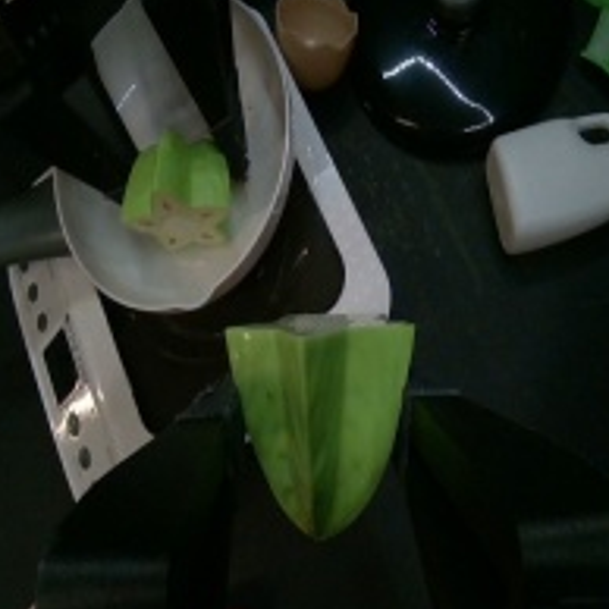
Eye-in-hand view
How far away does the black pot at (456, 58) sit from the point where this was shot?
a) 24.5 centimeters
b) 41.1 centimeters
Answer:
a)
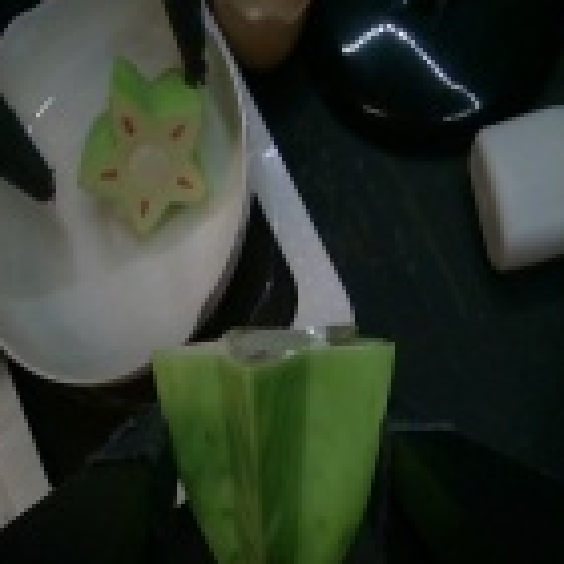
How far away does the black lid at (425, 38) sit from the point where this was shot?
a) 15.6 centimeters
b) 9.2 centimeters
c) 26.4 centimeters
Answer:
c)
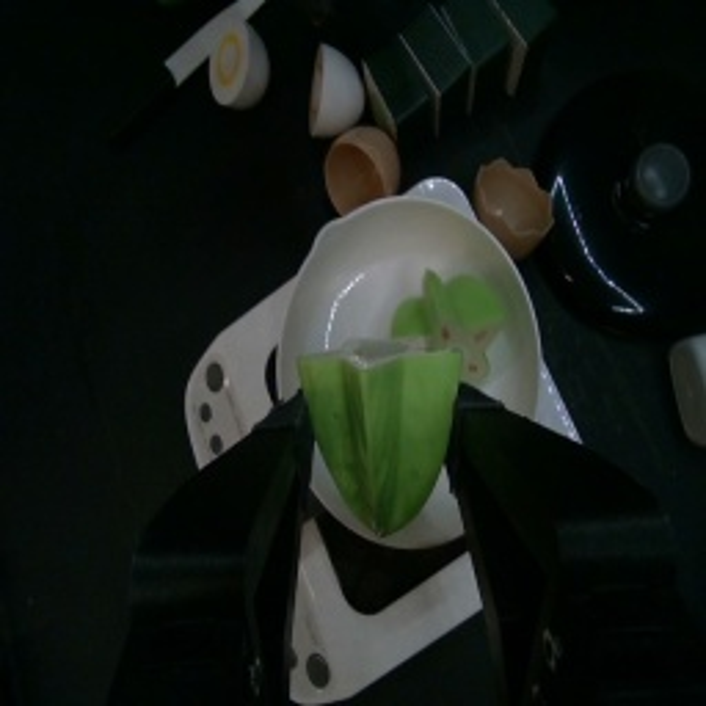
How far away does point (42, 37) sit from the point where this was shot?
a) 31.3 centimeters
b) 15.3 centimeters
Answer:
a)
